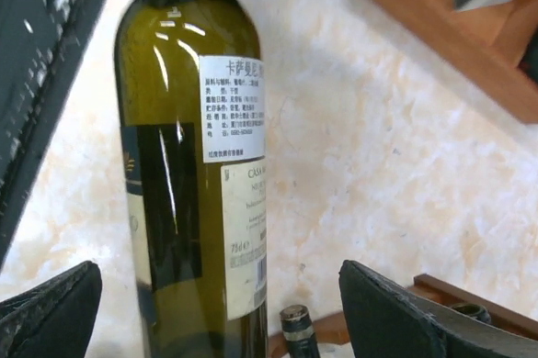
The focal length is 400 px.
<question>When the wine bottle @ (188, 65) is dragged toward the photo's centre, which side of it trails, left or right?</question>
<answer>left</answer>
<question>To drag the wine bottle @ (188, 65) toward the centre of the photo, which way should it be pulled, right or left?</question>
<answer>right</answer>
